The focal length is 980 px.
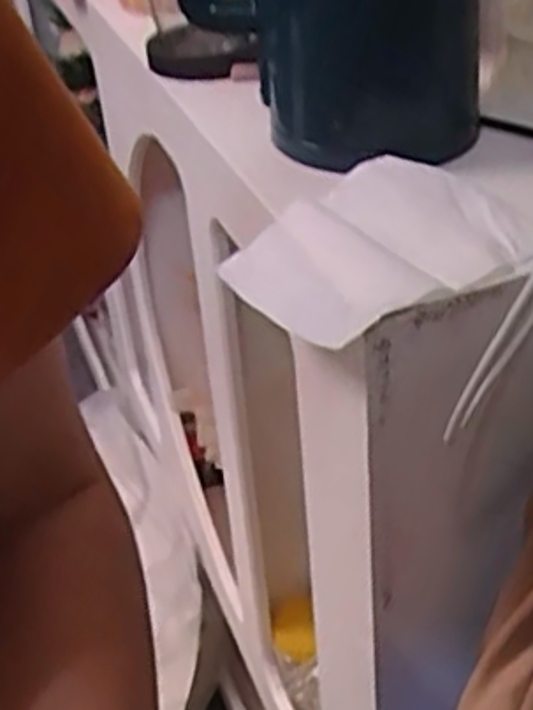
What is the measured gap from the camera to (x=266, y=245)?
1.861 ft

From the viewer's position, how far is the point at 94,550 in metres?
0.37

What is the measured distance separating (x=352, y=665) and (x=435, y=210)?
498 millimetres

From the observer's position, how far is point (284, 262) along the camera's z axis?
54.9 centimetres

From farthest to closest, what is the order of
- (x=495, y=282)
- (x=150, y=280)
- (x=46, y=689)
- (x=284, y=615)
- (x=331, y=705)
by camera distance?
1. (x=150, y=280)
2. (x=284, y=615)
3. (x=331, y=705)
4. (x=495, y=282)
5. (x=46, y=689)

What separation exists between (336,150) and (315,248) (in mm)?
105

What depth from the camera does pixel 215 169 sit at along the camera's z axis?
679 millimetres

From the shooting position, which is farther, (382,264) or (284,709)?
(284,709)

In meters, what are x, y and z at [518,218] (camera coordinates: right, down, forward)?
(0.141, -0.076, 0.539)

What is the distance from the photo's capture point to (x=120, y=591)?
0.36 metres

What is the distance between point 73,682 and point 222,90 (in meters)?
0.46

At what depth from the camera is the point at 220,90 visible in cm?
69.3

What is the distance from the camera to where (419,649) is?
666 mm

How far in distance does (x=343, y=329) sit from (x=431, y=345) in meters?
0.07

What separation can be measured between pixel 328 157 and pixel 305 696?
2.015 feet

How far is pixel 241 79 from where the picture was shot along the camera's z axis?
0.67 m

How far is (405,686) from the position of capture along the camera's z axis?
0.68m

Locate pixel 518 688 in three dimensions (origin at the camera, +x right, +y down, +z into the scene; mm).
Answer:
(134, 178, 528)

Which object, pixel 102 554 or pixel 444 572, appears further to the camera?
pixel 444 572

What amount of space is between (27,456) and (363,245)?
0.799ft

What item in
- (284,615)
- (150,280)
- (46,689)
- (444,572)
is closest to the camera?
(46,689)

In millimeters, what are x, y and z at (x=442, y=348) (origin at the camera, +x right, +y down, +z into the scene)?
(95, -3, 526)

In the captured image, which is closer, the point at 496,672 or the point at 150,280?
the point at 496,672
